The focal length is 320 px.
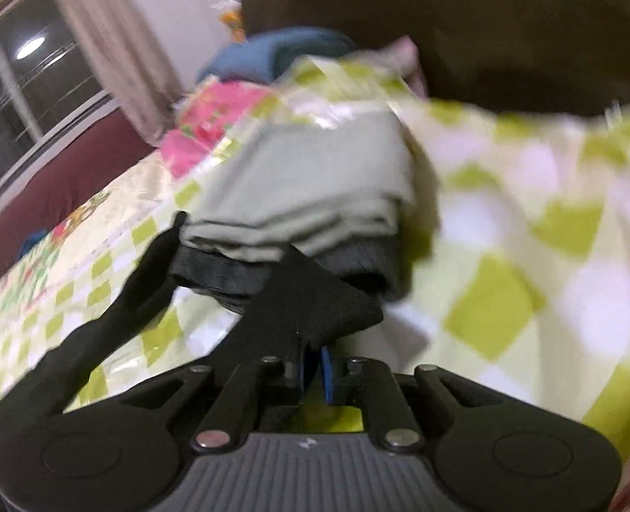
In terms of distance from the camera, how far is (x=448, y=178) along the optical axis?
11.78 inches

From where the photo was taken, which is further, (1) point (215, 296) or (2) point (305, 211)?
(1) point (215, 296)

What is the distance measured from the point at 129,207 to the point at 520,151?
0.771m

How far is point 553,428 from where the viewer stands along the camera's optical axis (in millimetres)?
49

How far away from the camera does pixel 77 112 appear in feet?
5.261

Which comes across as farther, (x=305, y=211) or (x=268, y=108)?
(x=268, y=108)

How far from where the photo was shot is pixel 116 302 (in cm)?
33.3

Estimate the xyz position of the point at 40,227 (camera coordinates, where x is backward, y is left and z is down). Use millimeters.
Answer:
(-1579, 1864, -222)

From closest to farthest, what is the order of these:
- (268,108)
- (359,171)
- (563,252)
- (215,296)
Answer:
(563,252) < (359,171) < (215,296) < (268,108)

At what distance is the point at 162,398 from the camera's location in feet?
0.223

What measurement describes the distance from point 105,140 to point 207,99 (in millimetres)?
1448

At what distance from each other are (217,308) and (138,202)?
1.667 feet

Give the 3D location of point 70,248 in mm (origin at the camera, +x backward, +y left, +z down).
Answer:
(-684, 663, -30)

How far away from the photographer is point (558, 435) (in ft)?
0.150

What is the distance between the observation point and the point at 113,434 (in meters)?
0.049

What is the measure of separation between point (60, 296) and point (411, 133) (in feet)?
2.346

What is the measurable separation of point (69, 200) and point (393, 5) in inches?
83.84

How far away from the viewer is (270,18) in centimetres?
87.9

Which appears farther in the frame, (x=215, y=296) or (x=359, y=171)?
(x=215, y=296)

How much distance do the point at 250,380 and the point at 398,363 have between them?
142 mm

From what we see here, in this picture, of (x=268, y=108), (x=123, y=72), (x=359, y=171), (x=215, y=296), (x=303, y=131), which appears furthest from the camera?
(x=123, y=72)

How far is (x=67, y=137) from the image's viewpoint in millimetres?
1603

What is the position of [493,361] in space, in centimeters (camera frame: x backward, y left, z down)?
(-16.1, -10.7, 6.1)
